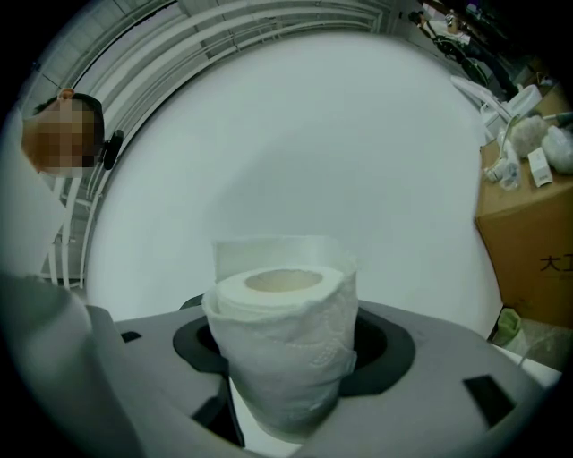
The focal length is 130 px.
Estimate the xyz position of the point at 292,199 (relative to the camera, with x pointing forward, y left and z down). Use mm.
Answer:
(332, -10, -77)

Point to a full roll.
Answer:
(286, 368)

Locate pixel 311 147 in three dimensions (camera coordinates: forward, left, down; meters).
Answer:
(0.349, -0.065, -0.236)

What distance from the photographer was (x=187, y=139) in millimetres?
443

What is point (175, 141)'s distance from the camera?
1.509 ft

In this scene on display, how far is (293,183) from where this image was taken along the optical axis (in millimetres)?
338

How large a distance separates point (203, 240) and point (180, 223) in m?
0.123

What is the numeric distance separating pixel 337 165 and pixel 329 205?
0.380 ft

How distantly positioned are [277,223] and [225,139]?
1.222ft

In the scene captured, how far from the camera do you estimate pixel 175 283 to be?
0.344 meters

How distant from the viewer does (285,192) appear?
337 mm

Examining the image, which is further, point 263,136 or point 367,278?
point 263,136

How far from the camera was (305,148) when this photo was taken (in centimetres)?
35.0

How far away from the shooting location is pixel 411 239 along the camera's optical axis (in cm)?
27.7

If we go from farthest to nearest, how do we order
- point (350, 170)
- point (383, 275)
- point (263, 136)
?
1. point (263, 136)
2. point (350, 170)
3. point (383, 275)

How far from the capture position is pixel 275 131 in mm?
376

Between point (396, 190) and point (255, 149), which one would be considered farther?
point (255, 149)

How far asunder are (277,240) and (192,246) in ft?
0.851
